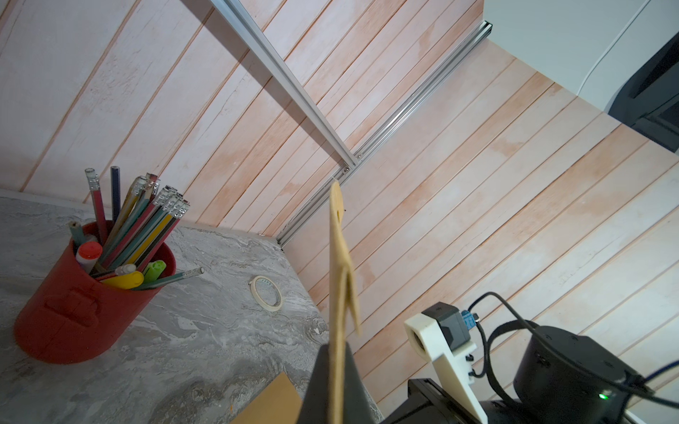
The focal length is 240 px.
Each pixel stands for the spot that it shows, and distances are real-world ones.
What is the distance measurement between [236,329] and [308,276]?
40.5cm

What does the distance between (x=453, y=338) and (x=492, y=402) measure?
0.082 metres

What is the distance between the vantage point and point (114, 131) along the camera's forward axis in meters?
0.366

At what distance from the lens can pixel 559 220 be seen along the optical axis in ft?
2.083

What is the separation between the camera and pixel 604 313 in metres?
0.576

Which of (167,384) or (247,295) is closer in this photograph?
(167,384)

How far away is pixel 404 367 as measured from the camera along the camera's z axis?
2.290 ft

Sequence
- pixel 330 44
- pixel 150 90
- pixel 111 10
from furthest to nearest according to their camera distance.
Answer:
pixel 330 44 → pixel 150 90 → pixel 111 10

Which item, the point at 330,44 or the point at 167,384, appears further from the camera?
the point at 330,44

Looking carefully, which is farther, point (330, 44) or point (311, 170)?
point (311, 170)

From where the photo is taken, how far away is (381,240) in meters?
0.784

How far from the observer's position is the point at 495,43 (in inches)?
29.93

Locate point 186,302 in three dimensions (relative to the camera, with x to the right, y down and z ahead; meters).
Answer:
(-0.258, 0.142, 0.397)

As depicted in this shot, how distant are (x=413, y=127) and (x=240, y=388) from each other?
785mm

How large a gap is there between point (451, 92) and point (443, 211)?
363 mm

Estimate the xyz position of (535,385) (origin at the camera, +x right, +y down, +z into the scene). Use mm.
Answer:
(173, 144, 213)

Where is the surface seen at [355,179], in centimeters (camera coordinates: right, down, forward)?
(5.4, -10.5, 84.5)

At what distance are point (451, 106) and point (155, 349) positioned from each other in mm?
901

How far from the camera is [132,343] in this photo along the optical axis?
29.6 cm

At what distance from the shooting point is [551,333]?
22.4 centimetres

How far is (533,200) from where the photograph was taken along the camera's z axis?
0.661 meters

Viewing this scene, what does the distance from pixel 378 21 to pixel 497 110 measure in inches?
17.19

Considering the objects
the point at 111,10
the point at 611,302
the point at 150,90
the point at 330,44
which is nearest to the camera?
the point at 111,10
